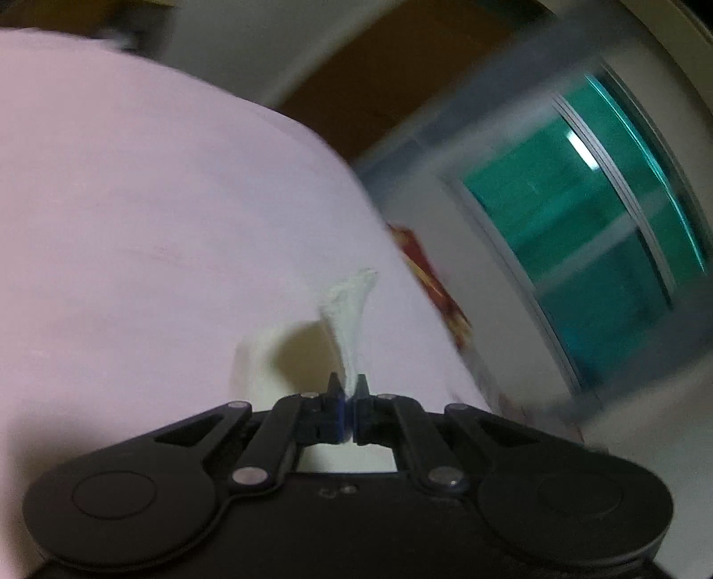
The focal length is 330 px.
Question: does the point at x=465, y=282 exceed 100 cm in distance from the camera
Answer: Yes

